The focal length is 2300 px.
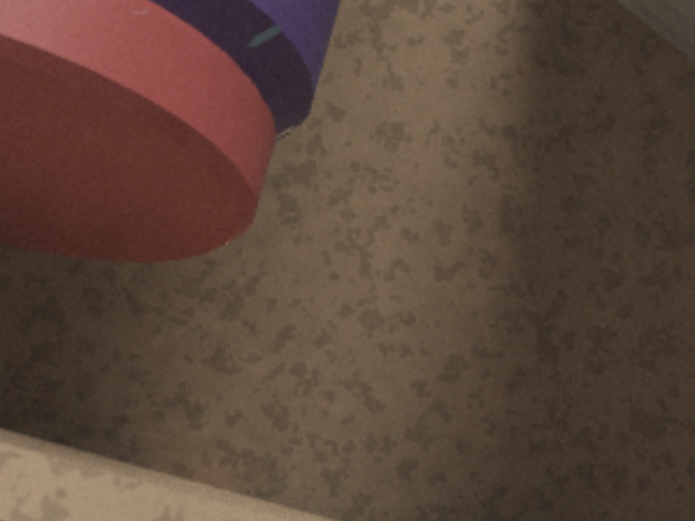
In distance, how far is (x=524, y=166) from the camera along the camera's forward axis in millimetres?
429

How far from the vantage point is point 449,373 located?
0.425 m

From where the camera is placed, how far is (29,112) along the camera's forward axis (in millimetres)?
296

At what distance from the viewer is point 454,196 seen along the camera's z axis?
0.428m

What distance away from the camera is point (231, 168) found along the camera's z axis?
0.989ft

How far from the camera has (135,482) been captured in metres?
0.256
